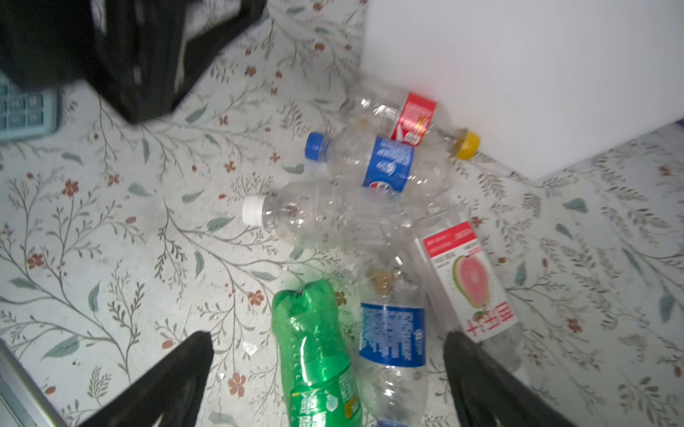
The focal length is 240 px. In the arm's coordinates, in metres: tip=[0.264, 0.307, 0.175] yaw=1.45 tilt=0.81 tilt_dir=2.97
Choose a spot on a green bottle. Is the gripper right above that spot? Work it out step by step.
Green bottle: pixel (319, 383)
Going straight down, the gripper lands at: (321, 320)
Error right in the picture: about -0.001 m
Error up in the picture: about -0.039 m
Picture right, in the arm's axes = (cos(yaw), sin(yaw)) = (cos(1.45), sin(1.45)) = (0.121, 0.993)
Picture up, in the arm's axes = (-sin(yaw), cos(yaw)) = (-0.993, 0.121)
Move = error right * picture right + error up * picture up = -0.001 * (0.121, 0.993) + (-0.039) * (-0.993, 0.121) = (0.039, -0.006) m
New position = tip + move = (0.264, 0.307) + (0.039, -0.006) = (0.303, 0.301) m
Length of the move = sqrt(0.039^2 + (-0.006)^2) = 0.039 m
Lined up (within 0.02 m)? 0.039 >= 0.02, so no
